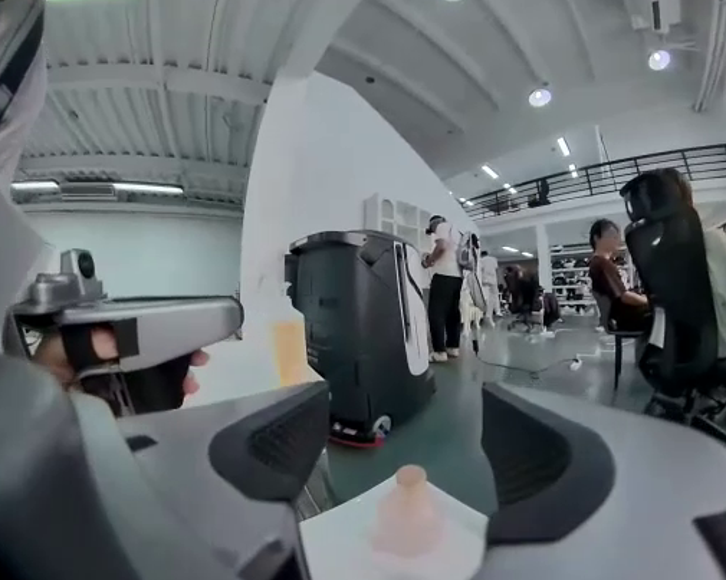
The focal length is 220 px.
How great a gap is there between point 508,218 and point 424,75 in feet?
14.743

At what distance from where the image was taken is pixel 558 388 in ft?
3.795

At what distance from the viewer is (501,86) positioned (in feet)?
11.437

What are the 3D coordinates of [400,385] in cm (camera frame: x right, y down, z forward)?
(18.7, 51.0, 109.8)

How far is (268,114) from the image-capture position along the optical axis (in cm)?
115.0

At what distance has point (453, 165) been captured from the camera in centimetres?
627.1

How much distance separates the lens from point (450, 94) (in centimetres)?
423.1

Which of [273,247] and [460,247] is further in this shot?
[460,247]

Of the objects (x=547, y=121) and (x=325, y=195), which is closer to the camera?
(x=325, y=195)

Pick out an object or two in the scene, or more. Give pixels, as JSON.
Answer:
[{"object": "bottle", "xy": [403, 511]}]

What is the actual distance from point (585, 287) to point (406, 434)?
231.71 inches

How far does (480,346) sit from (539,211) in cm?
441.0

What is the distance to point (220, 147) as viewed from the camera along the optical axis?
2.436 metres

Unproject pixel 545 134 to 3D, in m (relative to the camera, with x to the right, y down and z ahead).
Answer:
(4.688, -4.163, 3.666)

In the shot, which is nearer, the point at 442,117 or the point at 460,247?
the point at 460,247

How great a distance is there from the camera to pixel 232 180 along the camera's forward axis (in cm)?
295.7

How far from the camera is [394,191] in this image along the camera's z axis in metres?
2.813

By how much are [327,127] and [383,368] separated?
2676 mm
